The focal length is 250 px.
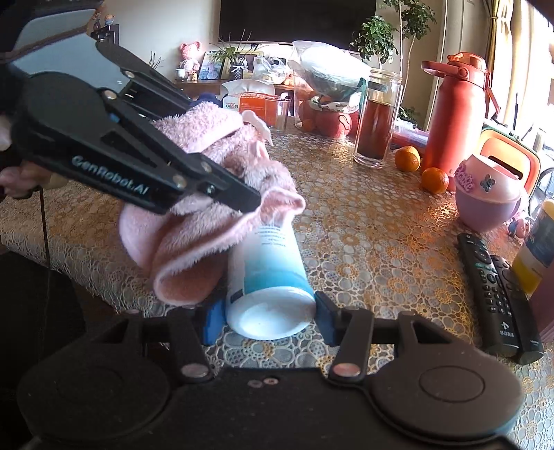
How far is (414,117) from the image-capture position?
4.987 ft

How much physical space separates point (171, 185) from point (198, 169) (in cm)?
2.3

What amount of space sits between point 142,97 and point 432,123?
0.47 m

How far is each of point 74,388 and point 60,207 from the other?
34.2cm

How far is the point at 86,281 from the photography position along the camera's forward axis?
19.9 centimetres

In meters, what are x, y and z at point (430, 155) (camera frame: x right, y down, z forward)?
(0.296, -0.149, 0.397)

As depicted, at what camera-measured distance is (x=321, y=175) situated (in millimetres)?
374

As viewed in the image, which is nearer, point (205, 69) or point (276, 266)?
point (276, 266)

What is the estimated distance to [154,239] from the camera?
156 mm

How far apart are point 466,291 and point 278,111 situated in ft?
1.71

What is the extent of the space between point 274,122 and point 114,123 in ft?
1.70

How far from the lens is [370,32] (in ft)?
3.84

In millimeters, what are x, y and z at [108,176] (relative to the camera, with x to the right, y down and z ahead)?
(-64, -23, 85)

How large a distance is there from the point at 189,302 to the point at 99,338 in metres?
0.10

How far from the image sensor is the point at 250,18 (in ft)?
4.71

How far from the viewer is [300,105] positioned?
59.0 centimetres

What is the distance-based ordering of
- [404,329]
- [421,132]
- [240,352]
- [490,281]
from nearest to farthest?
[404,329] < [240,352] < [490,281] < [421,132]

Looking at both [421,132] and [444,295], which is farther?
[421,132]

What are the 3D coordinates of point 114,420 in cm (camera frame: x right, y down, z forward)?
(-3.1, 3.7, 3.4)

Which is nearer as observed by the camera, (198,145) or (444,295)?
(198,145)

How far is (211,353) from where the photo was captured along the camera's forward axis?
0.15 m

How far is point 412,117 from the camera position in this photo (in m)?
1.52

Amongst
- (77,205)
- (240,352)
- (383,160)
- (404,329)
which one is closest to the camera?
(404,329)
